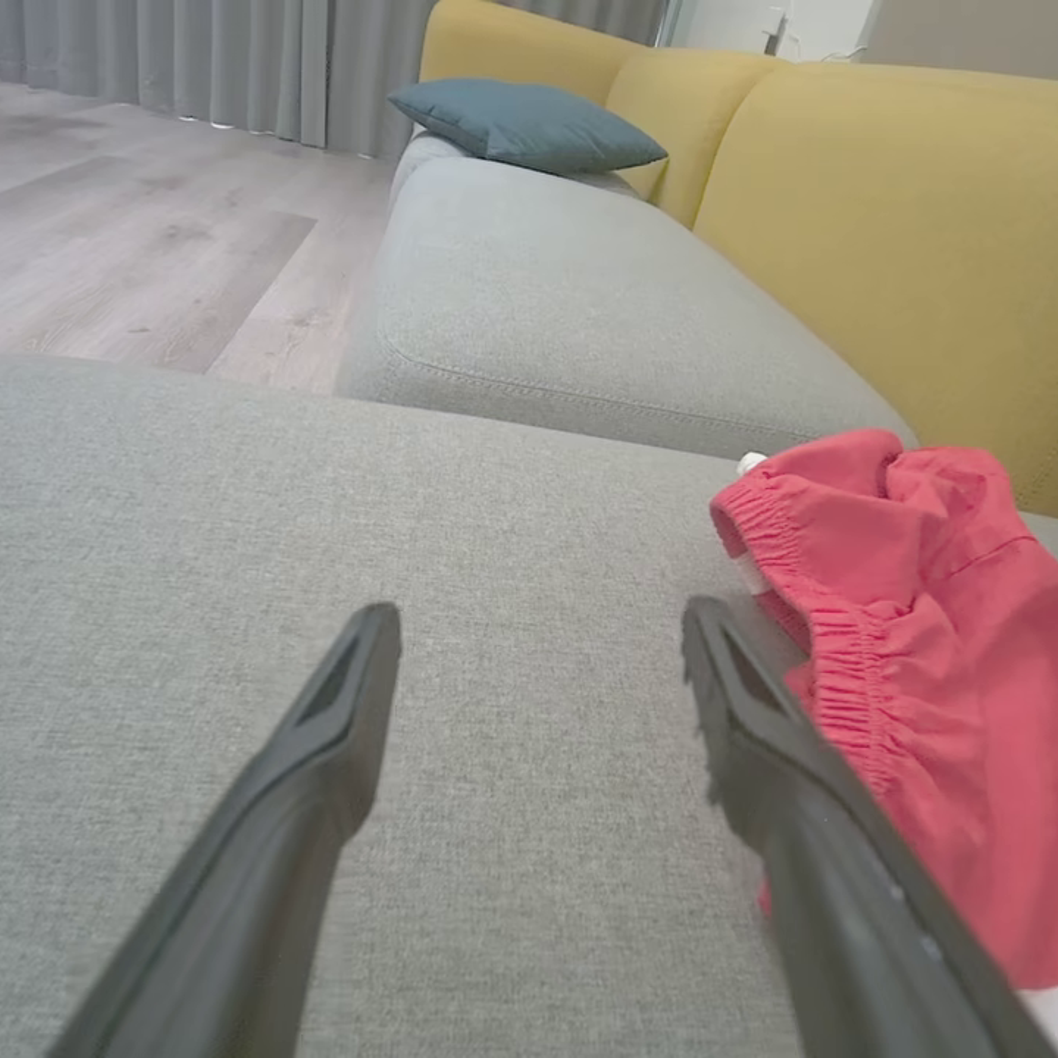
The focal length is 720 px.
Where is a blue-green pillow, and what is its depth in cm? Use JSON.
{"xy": [532, 127], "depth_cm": 149.9}
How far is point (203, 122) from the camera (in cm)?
309.2
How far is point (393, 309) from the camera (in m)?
0.655
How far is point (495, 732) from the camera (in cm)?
22.3
